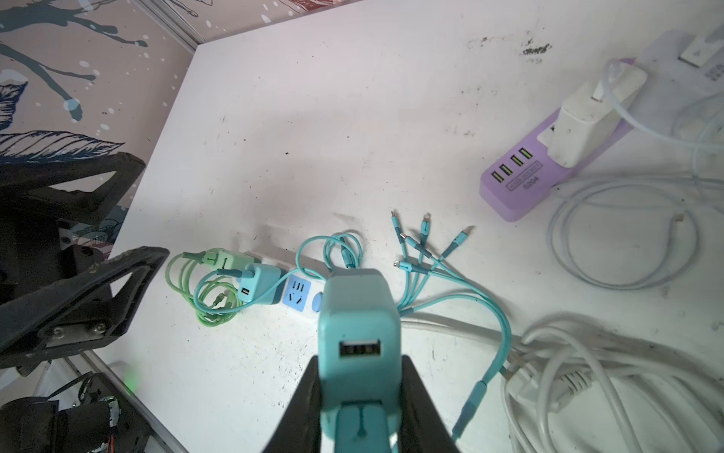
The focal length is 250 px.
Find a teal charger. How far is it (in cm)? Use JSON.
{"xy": [360, 356], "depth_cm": 7.6}
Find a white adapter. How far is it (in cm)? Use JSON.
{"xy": [586, 121], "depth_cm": 17.2}
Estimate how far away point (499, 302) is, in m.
0.242
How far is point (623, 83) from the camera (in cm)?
16.6
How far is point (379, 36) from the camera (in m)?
0.399
